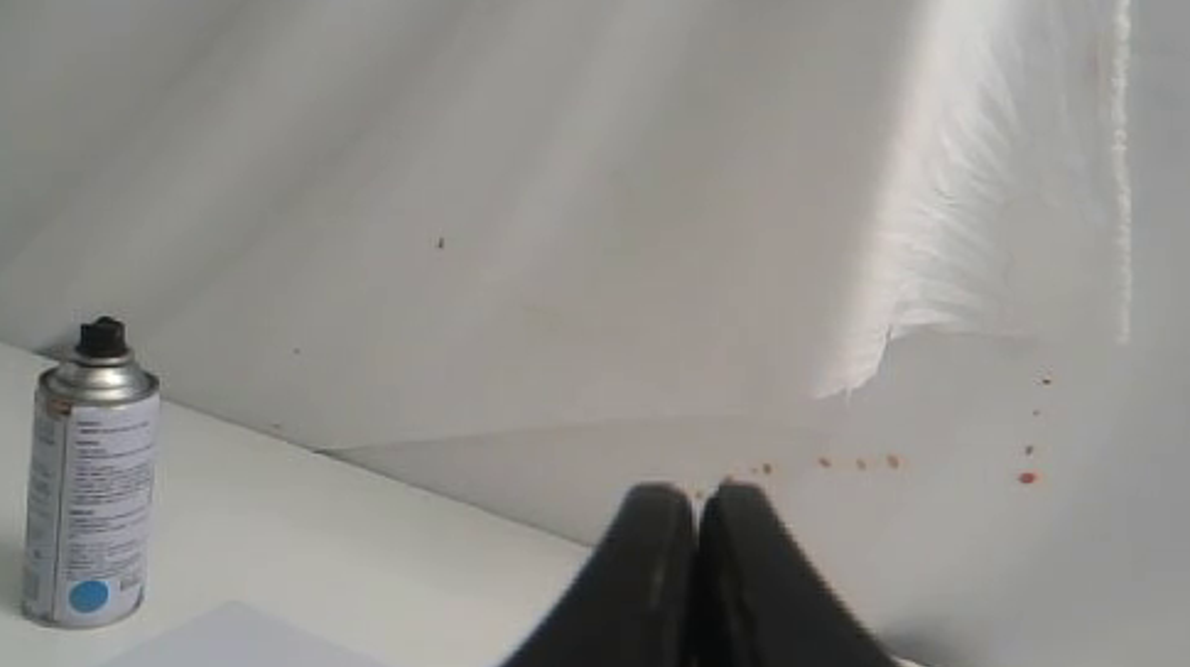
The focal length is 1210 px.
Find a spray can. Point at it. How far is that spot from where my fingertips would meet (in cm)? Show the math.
Where the fingertips would meet: at (692, 637), depth ≈ 12.0 cm
Spray can: at (94, 430), depth ≈ 62.9 cm
Ahead = object depth - fingertip depth = 62.9 - 12.0 = 50.9 cm
Right of the fingertips ≈ -30.2 cm
Down from the fingertips ≈ 3.4 cm
Straight-line distance = √(ahead² + right² + down²) = √(50.9² + (-30.2)² + 3.4²) = 59.3 cm
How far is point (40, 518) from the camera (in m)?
0.64
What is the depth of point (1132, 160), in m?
0.67
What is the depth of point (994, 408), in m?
0.72
